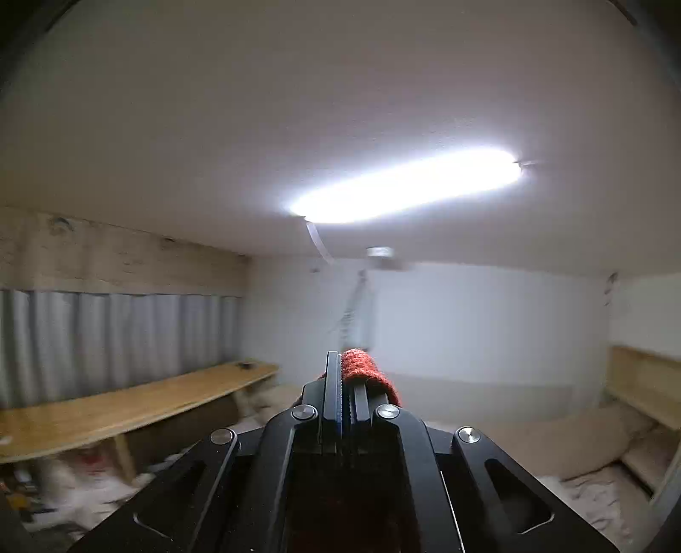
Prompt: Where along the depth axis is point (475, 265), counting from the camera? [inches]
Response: 46.3

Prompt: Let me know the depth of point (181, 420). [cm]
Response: 79.4

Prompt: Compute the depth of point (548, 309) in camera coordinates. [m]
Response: 1.052

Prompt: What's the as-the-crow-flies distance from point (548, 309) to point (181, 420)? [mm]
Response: 1769

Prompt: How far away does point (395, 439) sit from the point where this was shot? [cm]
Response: 7.1

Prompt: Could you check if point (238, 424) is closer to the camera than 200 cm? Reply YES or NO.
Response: YES.

